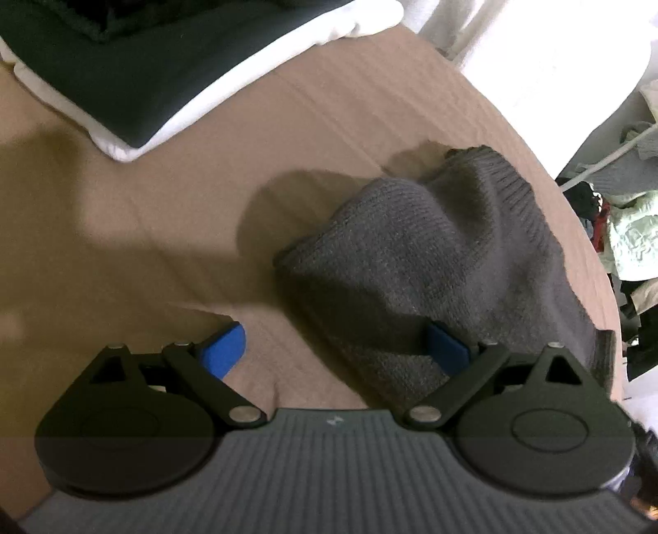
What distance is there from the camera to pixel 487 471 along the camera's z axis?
39mm

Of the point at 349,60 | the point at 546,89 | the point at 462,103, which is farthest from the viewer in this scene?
the point at 546,89

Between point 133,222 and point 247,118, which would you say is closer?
point 133,222

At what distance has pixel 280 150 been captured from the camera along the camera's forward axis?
7.06 inches

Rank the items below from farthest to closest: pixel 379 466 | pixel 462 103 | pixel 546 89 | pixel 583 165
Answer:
pixel 583 165 > pixel 546 89 > pixel 462 103 > pixel 379 466

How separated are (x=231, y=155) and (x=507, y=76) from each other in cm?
71.5

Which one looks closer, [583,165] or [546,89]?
[546,89]

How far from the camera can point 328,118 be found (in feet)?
0.69

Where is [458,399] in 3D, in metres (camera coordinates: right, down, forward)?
(0.031, 0.035, 0.066)

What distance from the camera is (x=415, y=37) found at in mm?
427

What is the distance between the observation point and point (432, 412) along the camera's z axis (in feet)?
0.20

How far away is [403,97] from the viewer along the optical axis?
0.936 feet

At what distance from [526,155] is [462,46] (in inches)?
11.96

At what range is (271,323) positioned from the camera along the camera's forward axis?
0.474ft

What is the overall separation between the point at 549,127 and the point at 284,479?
89.1 centimetres

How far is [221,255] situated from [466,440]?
0.13m

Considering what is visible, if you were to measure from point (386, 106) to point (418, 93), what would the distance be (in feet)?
0.28

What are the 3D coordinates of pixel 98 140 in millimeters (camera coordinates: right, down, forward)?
(-132, -67, 125)

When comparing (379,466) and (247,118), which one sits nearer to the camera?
(379,466)

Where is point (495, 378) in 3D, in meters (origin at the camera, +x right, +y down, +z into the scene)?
(0.048, 0.035, 0.076)

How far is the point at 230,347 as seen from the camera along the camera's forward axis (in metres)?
0.12

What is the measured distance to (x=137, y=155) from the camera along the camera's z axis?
0.14 m

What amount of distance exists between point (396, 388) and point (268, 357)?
6.6 cm
